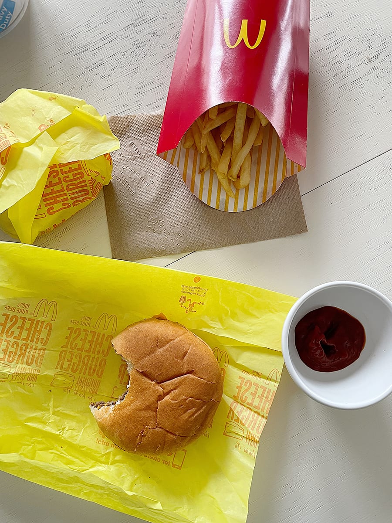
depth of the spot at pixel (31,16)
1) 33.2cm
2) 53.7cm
2
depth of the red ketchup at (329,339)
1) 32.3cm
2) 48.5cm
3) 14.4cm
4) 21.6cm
2
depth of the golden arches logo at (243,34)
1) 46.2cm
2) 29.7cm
1
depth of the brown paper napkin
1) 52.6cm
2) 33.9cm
1
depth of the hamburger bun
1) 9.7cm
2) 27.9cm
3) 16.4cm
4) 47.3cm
4
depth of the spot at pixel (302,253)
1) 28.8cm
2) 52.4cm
2
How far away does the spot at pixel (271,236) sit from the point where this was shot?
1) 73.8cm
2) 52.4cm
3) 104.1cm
2
